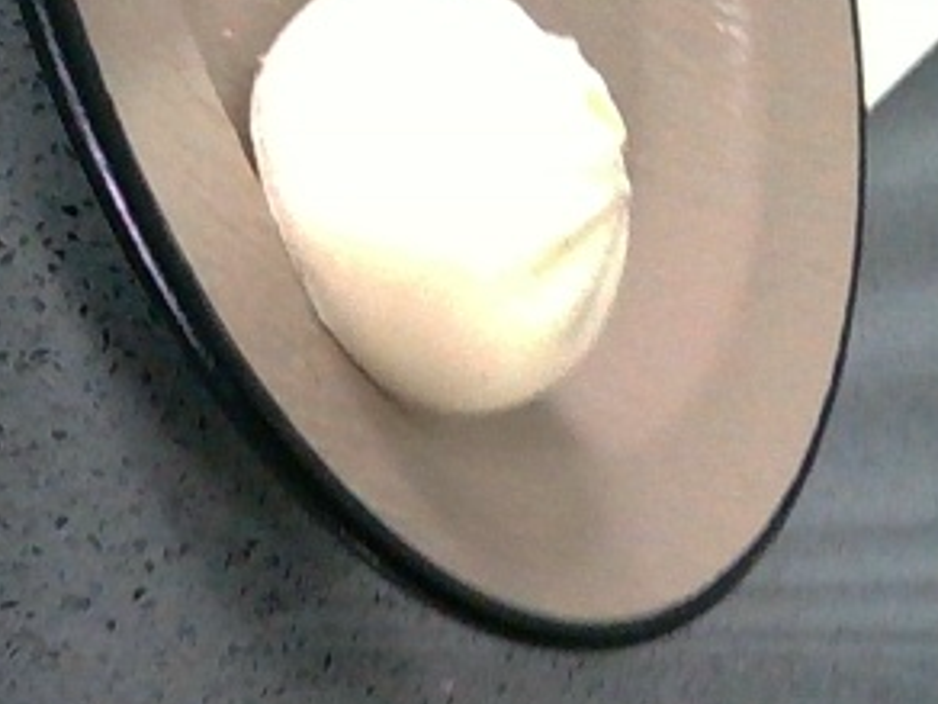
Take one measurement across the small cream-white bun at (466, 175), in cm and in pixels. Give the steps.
Physical span ~ 4.4 cm
Opposite edges: (290, 256), (615, 108)
Apparent span = sqrt((615 - 290)**2 + (256 - 108)**2) = 357 px
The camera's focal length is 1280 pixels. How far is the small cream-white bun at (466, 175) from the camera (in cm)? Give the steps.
Depth = focal length * physical span / apparent span = 1280 * 4.4 / 357 = 15.8 cm
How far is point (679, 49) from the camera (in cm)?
26.6
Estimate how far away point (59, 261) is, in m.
0.179
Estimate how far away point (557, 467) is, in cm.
19.9
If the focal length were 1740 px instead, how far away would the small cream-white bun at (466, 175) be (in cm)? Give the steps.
Depth = focal length * physical span / apparent span = 1740 * 4.4 / 357 = 21.4 cm
